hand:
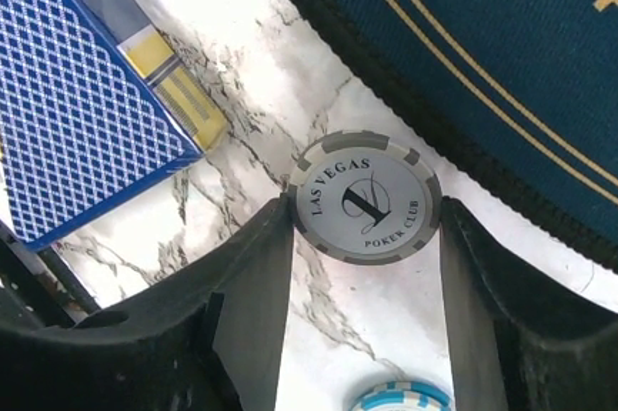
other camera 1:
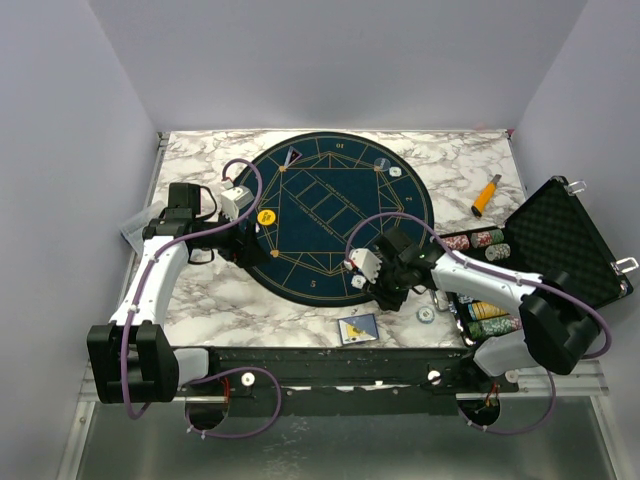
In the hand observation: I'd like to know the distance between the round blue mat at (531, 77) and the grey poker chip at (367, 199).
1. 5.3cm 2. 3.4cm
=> 1
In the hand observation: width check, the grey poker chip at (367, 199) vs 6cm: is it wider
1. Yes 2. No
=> 2
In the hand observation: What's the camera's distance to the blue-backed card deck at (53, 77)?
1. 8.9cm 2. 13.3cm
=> 2
